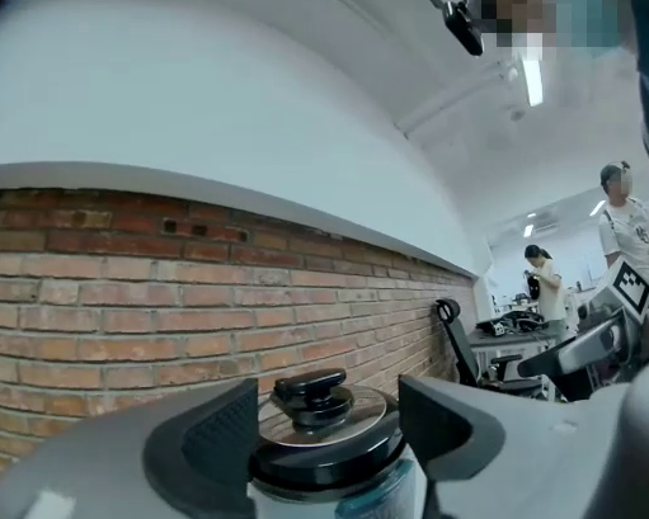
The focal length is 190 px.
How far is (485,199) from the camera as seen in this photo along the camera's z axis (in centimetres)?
224.7

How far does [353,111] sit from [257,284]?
1.162m

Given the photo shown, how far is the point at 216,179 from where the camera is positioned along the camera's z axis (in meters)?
0.382

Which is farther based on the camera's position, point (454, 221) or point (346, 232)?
point (454, 221)

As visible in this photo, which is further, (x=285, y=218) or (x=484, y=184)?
(x=484, y=184)

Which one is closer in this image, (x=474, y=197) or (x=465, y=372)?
(x=465, y=372)

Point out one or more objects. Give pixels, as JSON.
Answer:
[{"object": "cooker", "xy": [335, 509]}]

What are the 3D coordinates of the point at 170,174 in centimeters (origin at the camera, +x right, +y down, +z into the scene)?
(-31.6, -18.5, 33.0)

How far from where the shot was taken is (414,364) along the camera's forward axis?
85.4cm

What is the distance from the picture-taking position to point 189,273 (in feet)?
1.357

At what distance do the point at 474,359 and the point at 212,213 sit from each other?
1.702 meters

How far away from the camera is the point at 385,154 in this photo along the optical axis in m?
1.089

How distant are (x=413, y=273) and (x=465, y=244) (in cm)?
158.8

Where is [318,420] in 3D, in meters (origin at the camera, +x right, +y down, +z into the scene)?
(-0.010, 0.202, 0.192)

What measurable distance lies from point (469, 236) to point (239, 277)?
303.7 centimetres

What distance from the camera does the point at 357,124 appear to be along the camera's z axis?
3.214 ft

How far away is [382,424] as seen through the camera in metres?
0.176

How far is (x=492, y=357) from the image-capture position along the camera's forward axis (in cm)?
113.3
